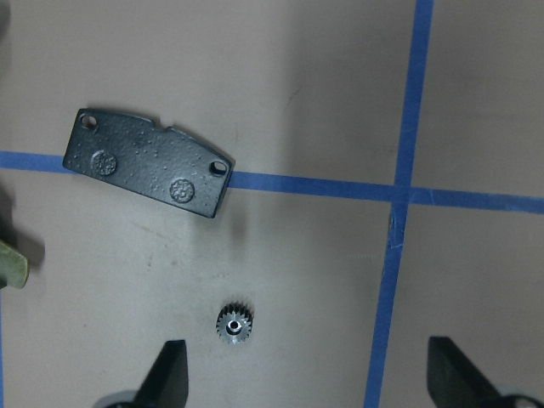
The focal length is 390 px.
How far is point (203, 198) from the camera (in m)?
0.226
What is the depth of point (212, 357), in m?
0.251
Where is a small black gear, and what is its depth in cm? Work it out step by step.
Location: (235, 319)
Edges: (234, 303), (234, 343)
Apparent size = 343 - 303 = 40 px
Actual size ~ 2.5 cm
Distance = focal length * actual size / apparent size = 390 * 2.5 / 40 = 24.4 cm
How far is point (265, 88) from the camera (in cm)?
22.4
